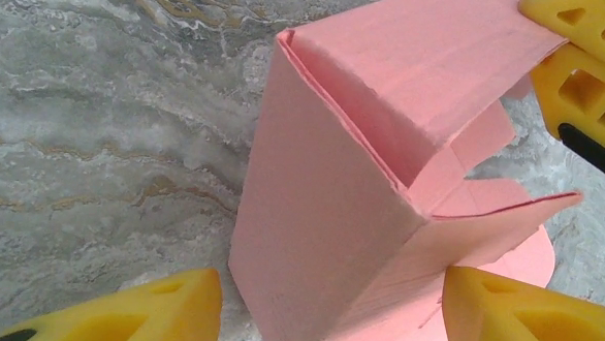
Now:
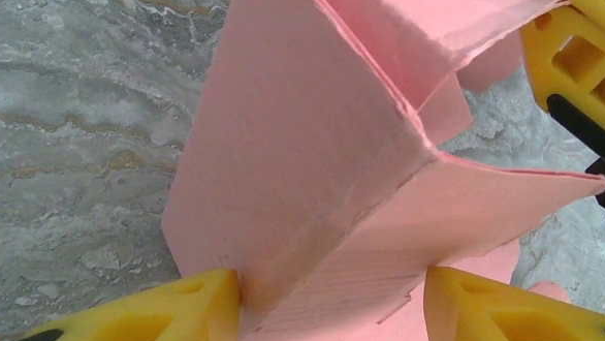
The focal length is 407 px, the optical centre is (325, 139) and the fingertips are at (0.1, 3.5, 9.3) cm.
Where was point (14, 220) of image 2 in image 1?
[55, 253]
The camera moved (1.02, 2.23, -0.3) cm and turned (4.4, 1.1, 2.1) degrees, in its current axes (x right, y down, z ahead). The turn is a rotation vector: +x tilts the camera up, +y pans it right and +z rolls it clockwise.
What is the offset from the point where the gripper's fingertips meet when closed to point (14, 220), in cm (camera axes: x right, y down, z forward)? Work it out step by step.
Same point in image 1: (55, 253)
Lens distortion: small
Corrected for the turn = (55, 253) rotated by (-4.4, -1.1, -2.1) degrees = (41, 300)
Shift in y = 300 − 220 = 80 px
Pixels from centre = 300 − 139 = 161 px
Depth = (focal length × move down − pixels from centre × move ahead) ÷ shift = (407 × 2.23 − 161 × (-0.3)) ÷ 80 = (907.61 − (-48.3)) ÷ 80 = 955.91 ÷ 80 = 11.9 cm
Right of the camera = (x − centre x) × depth ÷ focal length = (14 − 325) × 11.9 ÷ 407 = -9.1 cm
Down from the camera = (y − centre y) × depth ÷ focal length = (220 − 139) × 11.9 ÷ 407 = 2.4 cm
From the fingertips = (right, down, depth) − fingertips = (-9.1, 2.4, 11.9) − (0.1, 3.5, 9.3) = (-9.2, -1.1, 2.6) cm
Between the fingers? no
